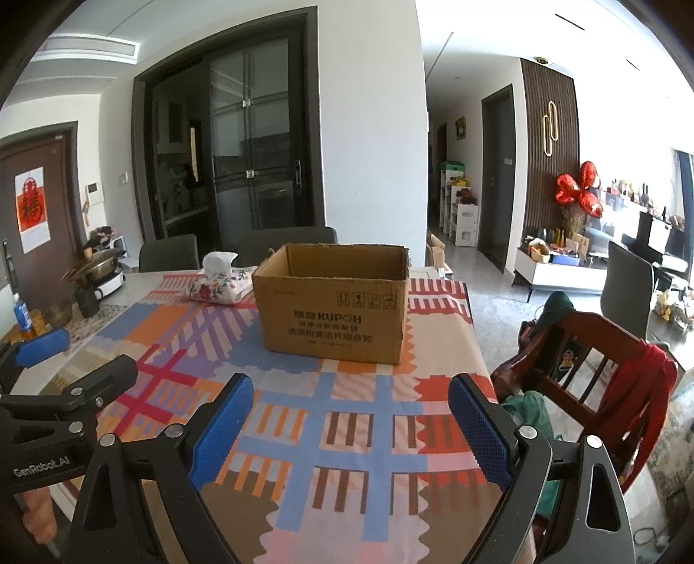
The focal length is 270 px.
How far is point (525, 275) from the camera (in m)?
2.052
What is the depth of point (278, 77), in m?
1.207
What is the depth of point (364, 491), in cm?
23.4
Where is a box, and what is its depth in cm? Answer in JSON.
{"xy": [326, 300], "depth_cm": 37.9}
